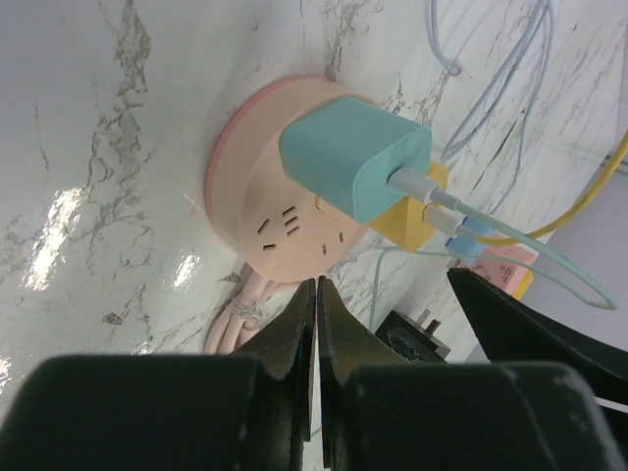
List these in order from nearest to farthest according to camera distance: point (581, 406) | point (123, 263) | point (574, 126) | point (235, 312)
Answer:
1. point (581, 406)
2. point (123, 263)
3. point (235, 312)
4. point (574, 126)

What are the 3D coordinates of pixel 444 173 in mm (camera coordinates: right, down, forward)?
(54, -28, 167)

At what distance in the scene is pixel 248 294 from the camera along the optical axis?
212mm

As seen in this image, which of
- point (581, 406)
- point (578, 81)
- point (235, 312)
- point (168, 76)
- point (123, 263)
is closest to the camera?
point (581, 406)

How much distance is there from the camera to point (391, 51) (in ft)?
0.69

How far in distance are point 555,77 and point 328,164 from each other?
366 millimetres

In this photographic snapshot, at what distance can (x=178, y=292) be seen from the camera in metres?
0.20

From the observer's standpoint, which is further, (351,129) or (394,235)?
(394,235)

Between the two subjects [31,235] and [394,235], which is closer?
[31,235]

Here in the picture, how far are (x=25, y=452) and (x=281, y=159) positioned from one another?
13.8 cm

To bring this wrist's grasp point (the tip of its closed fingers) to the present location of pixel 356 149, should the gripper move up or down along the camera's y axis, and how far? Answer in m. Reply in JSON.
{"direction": "up", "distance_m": 0.049}

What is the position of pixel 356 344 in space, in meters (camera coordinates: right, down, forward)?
(0.008, 0.023, 0.083)

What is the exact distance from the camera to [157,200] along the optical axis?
0.533 feet

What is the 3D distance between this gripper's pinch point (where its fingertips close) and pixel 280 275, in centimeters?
5.1

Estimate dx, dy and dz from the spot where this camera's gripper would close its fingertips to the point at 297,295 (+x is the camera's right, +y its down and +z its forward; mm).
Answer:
(-5, 0, -29)

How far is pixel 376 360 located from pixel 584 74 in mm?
506

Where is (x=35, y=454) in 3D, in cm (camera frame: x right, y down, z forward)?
(-2.1, 1.6, 2.9)

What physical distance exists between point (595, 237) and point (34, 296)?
0.95 meters

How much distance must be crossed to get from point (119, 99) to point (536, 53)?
34.1 centimetres

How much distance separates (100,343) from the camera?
179 millimetres

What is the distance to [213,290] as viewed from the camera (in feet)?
0.70

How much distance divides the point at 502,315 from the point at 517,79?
0.23 metres

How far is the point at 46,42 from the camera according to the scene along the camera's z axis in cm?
11.3

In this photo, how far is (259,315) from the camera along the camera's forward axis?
0.24 meters

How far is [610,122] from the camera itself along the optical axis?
2.085 feet

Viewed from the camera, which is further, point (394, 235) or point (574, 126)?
point (574, 126)

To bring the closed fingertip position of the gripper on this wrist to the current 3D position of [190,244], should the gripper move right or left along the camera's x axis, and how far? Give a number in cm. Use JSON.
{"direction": "left", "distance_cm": 6.0}
